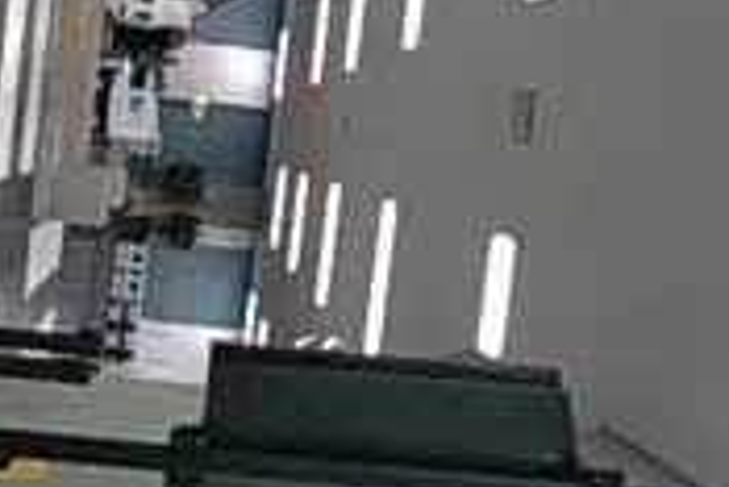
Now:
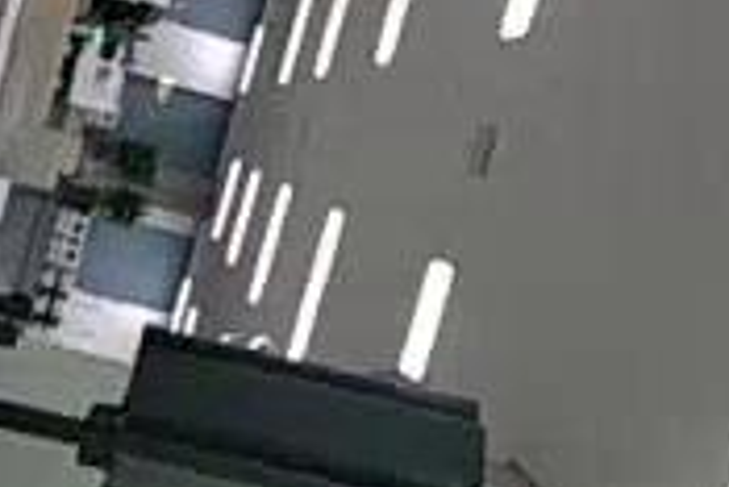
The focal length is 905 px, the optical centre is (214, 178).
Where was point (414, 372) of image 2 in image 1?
[492, 350]
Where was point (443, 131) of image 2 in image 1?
[482, 104]
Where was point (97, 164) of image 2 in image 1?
[146, 192]
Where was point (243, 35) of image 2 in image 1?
[269, 43]
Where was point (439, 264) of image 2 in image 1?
[500, 239]
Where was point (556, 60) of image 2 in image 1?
[583, 15]
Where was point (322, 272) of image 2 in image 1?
[385, 265]
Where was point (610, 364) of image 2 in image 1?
[690, 311]
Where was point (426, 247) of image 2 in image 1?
[485, 224]
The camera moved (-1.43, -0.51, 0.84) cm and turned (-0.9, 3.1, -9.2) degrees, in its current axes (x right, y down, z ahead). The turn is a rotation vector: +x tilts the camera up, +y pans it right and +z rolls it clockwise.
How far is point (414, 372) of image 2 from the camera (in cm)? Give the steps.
In image 1: (492, 350)
Lens distortion: small
Corrected for the turn = (492, 350) rotated by (0.9, -3.1, 9.2) degrees = (409, 371)
Disparity in x = 409 − 414 = -5 px, too small to triangulate
Depth ≈ 438.3 cm
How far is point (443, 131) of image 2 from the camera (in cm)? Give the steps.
In image 1: (482, 104)
Lens distortion: small
Corrected for the turn = (482, 104) rotated by (0.9, -3.1, 9.2) degrees = (439, 130)
Disparity in x = 439 − 443 = -4 px, too small to triangulate
Depth ≈ 494.5 cm
